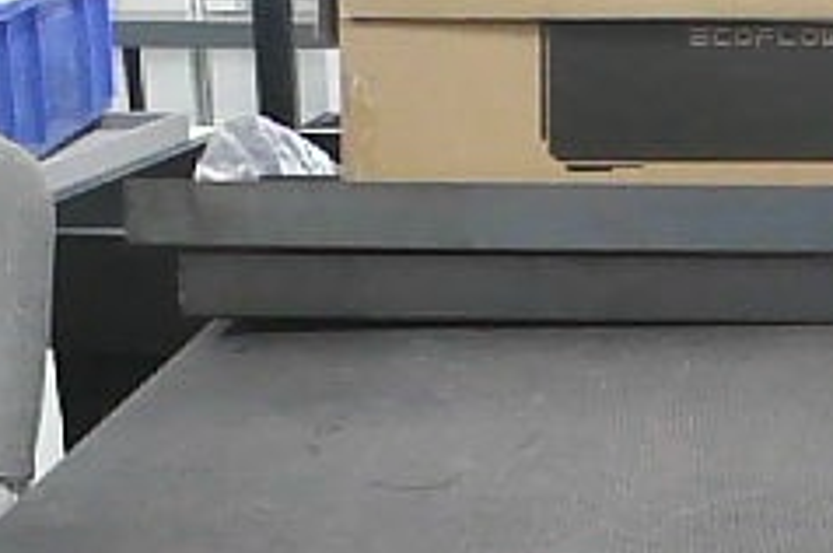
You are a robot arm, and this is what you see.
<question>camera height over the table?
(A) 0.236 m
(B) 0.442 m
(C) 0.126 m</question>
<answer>(A)</answer>
